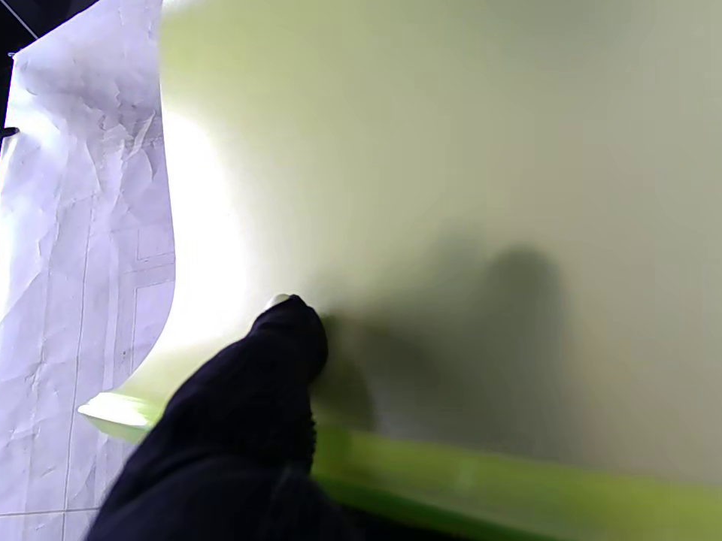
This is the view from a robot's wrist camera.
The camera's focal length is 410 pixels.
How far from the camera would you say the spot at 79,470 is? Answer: About 563 mm from the camera.
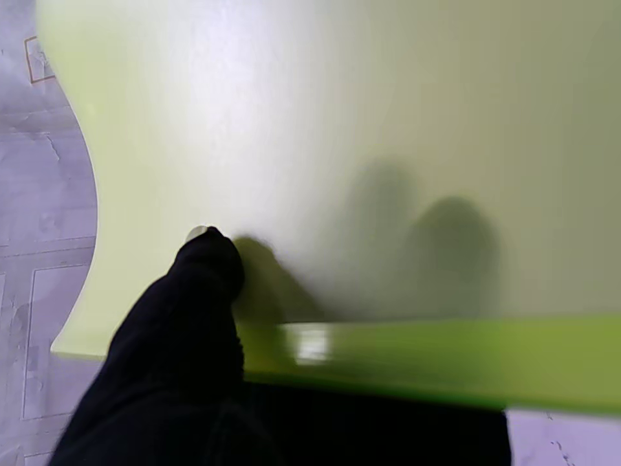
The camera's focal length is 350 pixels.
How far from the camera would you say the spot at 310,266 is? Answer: About 117 mm from the camera.
